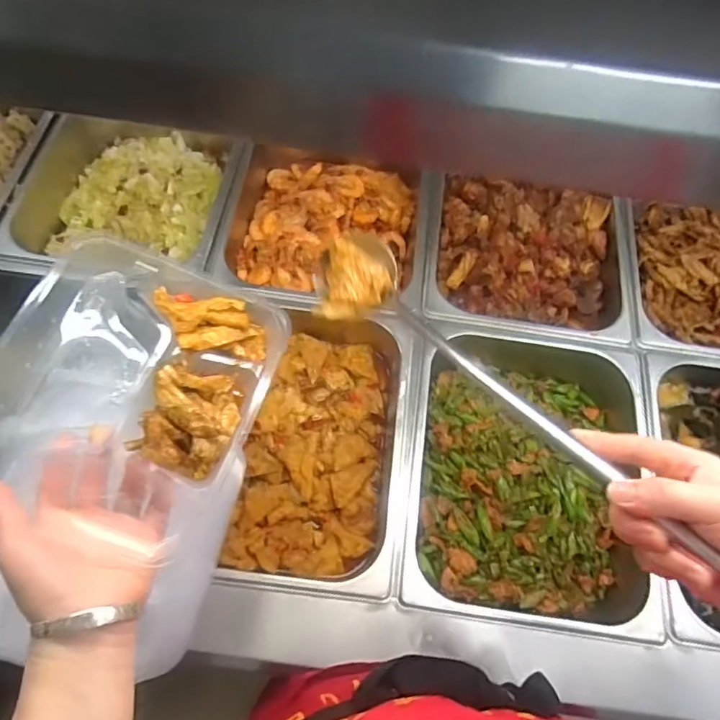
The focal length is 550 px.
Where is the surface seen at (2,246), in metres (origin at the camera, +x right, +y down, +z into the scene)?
(-0.449, -0.142, 0.694)

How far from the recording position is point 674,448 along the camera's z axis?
13.39 inches

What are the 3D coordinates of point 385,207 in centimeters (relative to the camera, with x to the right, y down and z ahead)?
(3.7, -22.0, 79.5)

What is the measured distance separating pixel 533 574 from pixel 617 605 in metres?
0.106

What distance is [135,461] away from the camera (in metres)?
0.390

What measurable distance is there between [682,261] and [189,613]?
742 mm

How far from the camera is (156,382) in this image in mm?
386

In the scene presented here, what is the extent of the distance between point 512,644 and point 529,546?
0.099 m

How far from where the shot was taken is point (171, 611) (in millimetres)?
451

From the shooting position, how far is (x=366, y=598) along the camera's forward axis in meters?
0.534

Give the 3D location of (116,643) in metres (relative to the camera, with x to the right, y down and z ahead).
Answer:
(-0.143, 0.167, 0.325)

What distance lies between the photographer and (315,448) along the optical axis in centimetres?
62.0

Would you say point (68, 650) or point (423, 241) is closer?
point (68, 650)

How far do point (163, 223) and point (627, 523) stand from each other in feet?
2.233

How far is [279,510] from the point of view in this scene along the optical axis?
23.64 inches

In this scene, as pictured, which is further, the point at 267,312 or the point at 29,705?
the point at 267,312

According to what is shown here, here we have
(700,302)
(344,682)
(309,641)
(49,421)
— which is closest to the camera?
(49,421)

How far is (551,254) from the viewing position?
0.736 metres

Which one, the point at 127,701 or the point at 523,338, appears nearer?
the point at 127,701

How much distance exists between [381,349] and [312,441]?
15.9 cm

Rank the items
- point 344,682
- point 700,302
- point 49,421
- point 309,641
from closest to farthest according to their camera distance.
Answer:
point 49,421 < point 344,682 < point 309,641 < point 700,302

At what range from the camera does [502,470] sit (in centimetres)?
61.6

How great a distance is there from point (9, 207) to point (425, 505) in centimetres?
64.6
